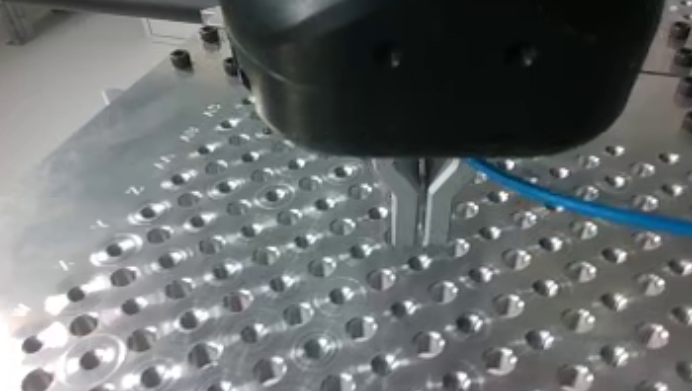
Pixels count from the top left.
By my estimate, pixel (414,289) is 0.186 metres from the camera.
Straight-line distance, pixel (374,314) to pixel (621,312): 0.073 metres.
The camera is separated from pixel (621,312) by 0.174 metres.
The depth of pixel (562,212) is 0.209 metres.
Between pixel (633,111) and pixel (214,261), the one that lies farther from the camera is pixel (633,111).
Of pixel (374,314) and pixel (178,202), the shallower in depth is pixel (374,314).
